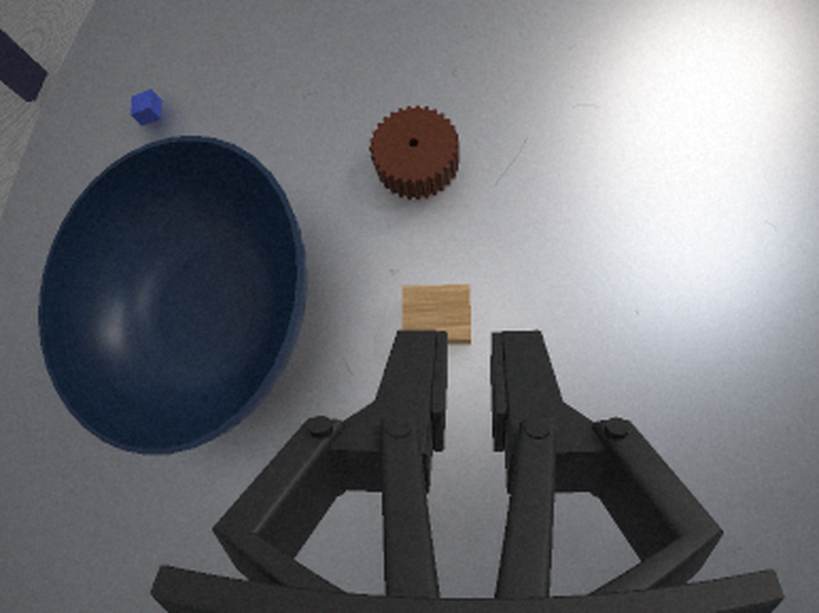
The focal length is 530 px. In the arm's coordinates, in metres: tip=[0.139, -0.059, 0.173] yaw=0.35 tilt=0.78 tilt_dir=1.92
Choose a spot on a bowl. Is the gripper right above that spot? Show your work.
Bowl: at (172, 295)
Where the gripper would land if lowered vertically: (469, 382)
Error right in the image ≈ -0.170 m
Error up in the image ≈ 0.044 m
Image right, in the arm's axes = (cos(yaw), sin(yaw)) = (cos(0.35), sin(0.35)) = (0.939, 0.343)
Image up, in the arm's axes = (-sin(yaw), cos(yaw)) = (-0.343, 0.939)
Move = error right × image right + error up × image up = -0.170 × (0.939, 0.343) + 0.044 × (-0.343, 0.939) = (-0.175, -0.017) m
New position = tip + move = (0.139, -0.059) + (-0.175, -0.017) = (-0.036, -0.076) m
Length of the move = √((-0.175)² + (-0.017)²) = 0.176 m
Lined up (within 0.02 m)? 0.176 ≥ 0.02, so no
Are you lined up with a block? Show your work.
Block: at (440, 310)
Where the gripper would land if lowered vertically: (469, 382)
Error right in the image ≈ -0.014 m
Error up in the image ≈ 0.033 m
Image right, in the arm's axes = (cos(yaw), sin(yaw)) = (cos(0.35), sin(0.35)) = (0.939, 0.343)
Image up, in the arm's axes = (-sin(yaw), cos(yaw)) = (-0.343, 0.939)
Move = error right × image right + error up × image up = -0.014 × (0.939, 0.343) + 0.033 × (-0.343, 0.939) = (-0.024, 0.026) m
New position = tip + move = (0.139, -0.059) + (-0.024, 0.026) = (0.115, -0.033) m
Length of the move = √((-0.024)² + 0.026²) = 0.035 m
Lined up (within 0.02 m)? 0.035 ≥ 0.02, so no
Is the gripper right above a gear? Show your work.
Gear: at (414, 151)
Where the gripper would land if lowered vertically: (469, 382)
Error right in the image ≈ -0.028 m
Error up in the image ≈ 0.117 m
Image right, in the arm's axes = (cos(yaw), sin(yaw)) = (cos(0.35), sin(0.35)) = (0.939, 0.343)
Image up, in the arm's axes = (-sin(yaw), cos(yaw)) = (-0.343, 0.939)
Move = error right × image right + error up × image up = -0.028 × (0.939, 0.343) + 0.117 × (-0.343, 0.939) = (-0.066, 0.100) m
New position = tip + move = (0.139, -0.059) + (-0.066, 0.100) = (0.073, 0.041) m
Length of the move = √((-0.066)² + 0.100²) = 0.120 m
Lined up (within 0.02 m)? 0.120 ≥ 0.02, so no
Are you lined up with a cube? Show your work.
Cube: at (147, 107)
Where the gripper would land if lowered vertically: (469, 382)
Error right in the image ≈ -0.209 m
Error up in the image ≈ 0.168 m
Image right, in the arm's axes = (cos(yaw), sin(yaw)) = (cos(0.35), sin(0.35)) = (0.939, 0.343)
Image up, in the arm's axes = (-sin(yaw), cos(yaw)) = (-0.343, 0.939)
Move = error right × image right + error up × image up = -0.209 × (0.939, 0.343) + 0.168 × (-0.343, 0.939) = (-0.254, 0.086) m
New position = tip + move = (0.139, -0.059) + (-0.254, 0.086) = (-0.115, 0.027) m
Length of the move = √((-0.254)² + 0.086²) = 0.268 m
Lined up (within 0.02 m)? 0.268 ≥ 0.02, so no
